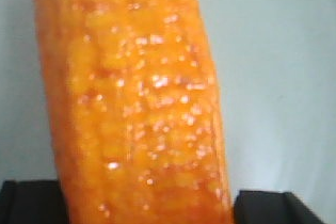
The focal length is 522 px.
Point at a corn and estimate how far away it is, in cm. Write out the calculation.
Pixel: (130, 86)
Endpoints: (52, 139), (221, 120)
Size in pixels = √((221 - 52)² + (139 - 120)²) = 170 px
Physical size ≈ 3.3 cm
Depth = focal length · physical size / size in pixels = 522 · 3.3 / 170 = 10.1 cm
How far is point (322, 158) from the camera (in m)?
0.15
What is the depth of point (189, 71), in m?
0.10
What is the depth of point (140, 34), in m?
0.10
